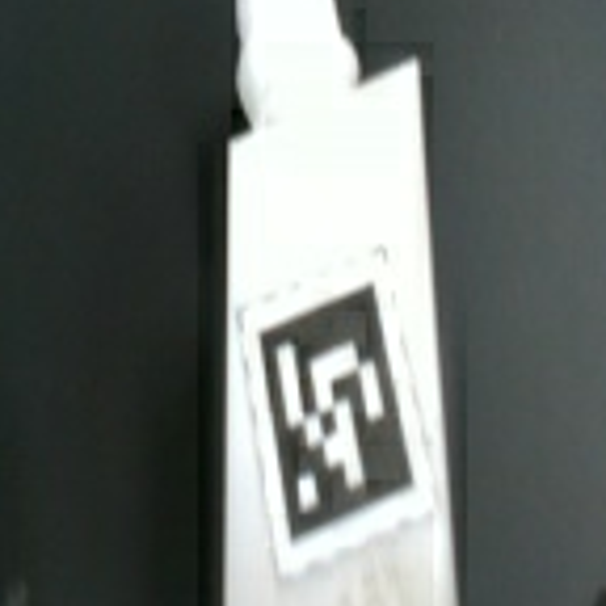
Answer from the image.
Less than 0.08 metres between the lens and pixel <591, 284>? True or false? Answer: False.
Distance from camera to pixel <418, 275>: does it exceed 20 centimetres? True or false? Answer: False.
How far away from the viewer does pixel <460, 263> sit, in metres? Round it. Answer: 0.15 metres.
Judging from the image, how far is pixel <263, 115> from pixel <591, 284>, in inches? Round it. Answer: 3 inches.
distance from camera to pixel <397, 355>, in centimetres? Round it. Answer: 11 centimetres.
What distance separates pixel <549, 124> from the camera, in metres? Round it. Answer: 0.16 metres.
